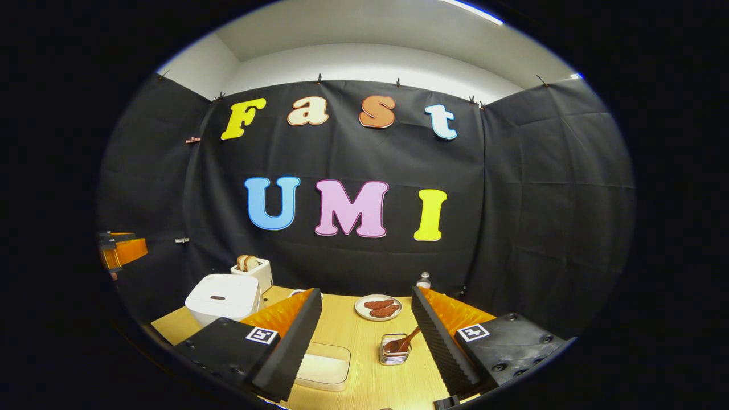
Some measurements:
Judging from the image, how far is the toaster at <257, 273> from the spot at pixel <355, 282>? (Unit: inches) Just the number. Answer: 19.6
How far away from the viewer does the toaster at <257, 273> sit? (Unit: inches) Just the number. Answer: 26.3
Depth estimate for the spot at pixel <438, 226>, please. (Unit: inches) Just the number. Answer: 36.1
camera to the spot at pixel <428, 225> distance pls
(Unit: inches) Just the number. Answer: 35.9
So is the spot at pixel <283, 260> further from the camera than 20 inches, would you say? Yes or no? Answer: Yes
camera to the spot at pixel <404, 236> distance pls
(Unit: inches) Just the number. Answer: 35.6
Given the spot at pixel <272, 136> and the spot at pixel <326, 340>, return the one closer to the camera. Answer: spot at pixel <326, 340>
